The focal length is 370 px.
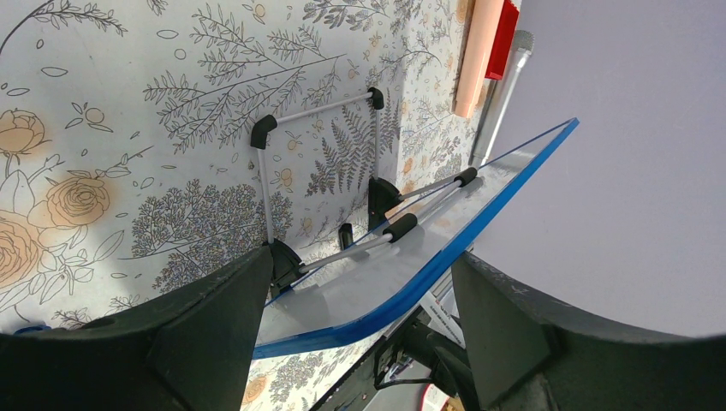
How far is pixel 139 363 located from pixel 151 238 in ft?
0.601

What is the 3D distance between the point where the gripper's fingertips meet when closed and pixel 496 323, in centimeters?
6.5

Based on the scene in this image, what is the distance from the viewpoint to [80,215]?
187mm

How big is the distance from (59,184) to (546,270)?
0.842 meters

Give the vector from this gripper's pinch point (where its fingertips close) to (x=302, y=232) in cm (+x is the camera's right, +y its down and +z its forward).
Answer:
(-5.5, 0.2, 19.0)

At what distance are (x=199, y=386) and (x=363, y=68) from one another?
0.998ft

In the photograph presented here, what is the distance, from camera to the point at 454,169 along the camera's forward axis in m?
0.613

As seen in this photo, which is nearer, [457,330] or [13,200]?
[13,200]

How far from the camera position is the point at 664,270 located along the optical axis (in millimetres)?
667

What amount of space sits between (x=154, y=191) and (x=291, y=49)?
0.443 feet

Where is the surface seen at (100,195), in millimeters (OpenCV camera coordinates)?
(-139, -7, 192)

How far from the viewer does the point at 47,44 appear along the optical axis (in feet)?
0.513

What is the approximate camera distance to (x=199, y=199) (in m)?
0.241

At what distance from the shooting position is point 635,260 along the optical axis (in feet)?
2.264

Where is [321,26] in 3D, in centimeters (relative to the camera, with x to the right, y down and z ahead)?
(-3.3, -13.9, 27.8)

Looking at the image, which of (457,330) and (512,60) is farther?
(512,60)

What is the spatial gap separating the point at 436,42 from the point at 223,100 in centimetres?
29.2

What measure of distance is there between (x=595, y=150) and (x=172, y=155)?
2.314 feet

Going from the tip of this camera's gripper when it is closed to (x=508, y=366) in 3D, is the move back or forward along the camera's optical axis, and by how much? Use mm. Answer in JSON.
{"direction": "back", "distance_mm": 59}

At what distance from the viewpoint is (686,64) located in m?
0.558

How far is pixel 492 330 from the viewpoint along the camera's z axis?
0.331ft

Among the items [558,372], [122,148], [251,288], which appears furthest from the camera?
[122,148]

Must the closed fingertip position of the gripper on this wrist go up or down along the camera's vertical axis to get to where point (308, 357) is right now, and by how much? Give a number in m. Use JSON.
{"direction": "down", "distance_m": 0.151}

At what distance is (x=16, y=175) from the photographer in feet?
0.530

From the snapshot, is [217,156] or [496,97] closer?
[217,156]

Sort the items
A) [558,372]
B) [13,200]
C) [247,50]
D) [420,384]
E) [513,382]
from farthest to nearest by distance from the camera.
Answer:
[420,384] → [247,50] → [13,200] → [513,382] → [558,372]

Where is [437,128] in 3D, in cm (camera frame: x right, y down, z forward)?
(9.9, -11.2, 50.6)
